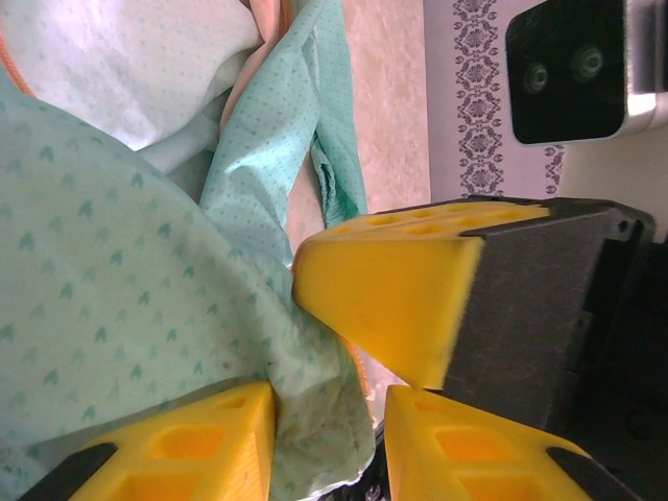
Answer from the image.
- distance from the spot at pixel column 651, row 97 to the spot at pixel column 339, row 27 (inches): 13.3
- the spot at pixel column 82, row 324 / the spot at pixel column 557, row 140 distance (inches): 5.3
- lens-to-spot at pixel column 557, row 140 distance (inches): 4.9
